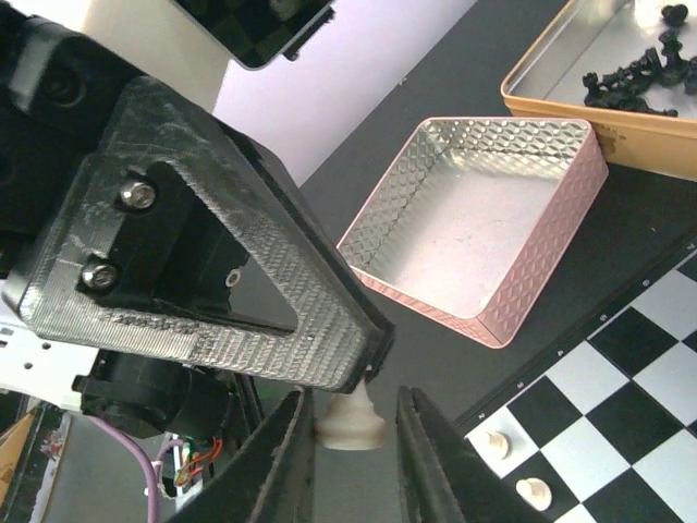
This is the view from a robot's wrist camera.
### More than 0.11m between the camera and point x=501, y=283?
Yes

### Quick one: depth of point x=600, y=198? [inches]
12.4in

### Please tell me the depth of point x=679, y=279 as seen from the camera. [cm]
24.1cm

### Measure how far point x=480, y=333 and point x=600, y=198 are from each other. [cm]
13.8cm

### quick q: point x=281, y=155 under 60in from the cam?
Yes

